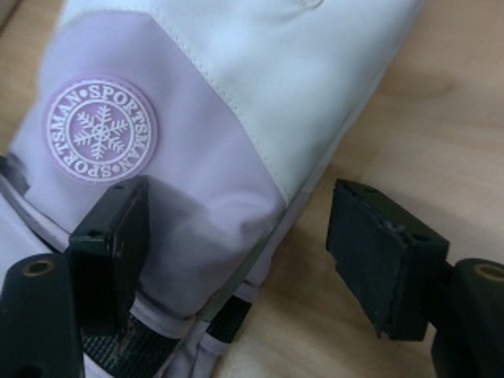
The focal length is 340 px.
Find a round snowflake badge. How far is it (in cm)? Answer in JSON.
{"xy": [103, 131], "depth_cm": 9.6}
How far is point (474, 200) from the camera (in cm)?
11.6
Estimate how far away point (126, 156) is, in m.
0.097
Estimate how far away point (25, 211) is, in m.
0.092
